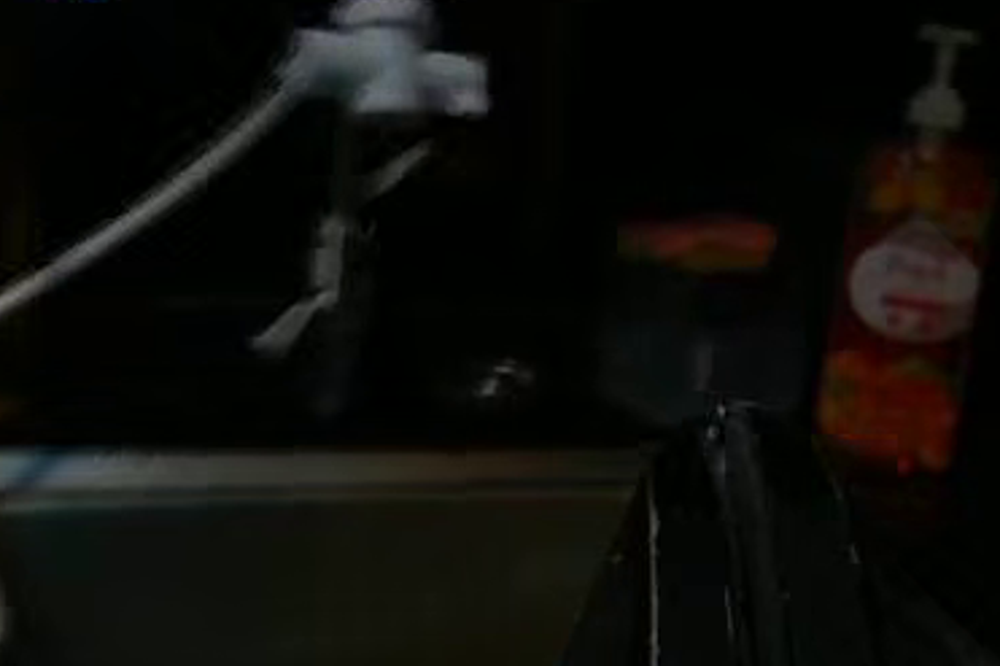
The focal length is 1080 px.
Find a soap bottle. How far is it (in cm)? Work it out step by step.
Pixel: (923, 198)
Edge pixels: (879, 464), (949, 28)
Apparent size = sqrt((949 - 879)**2 + (464 - 28)**2) = 442 px
Physical size ~ 26.6 cm
Distance from the camera = focal length * physical size / apparent size = 1080 * 26.6 / 442 = 65.0 cm
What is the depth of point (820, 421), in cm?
68.6
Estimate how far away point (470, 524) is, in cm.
64.0
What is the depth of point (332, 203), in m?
0.635
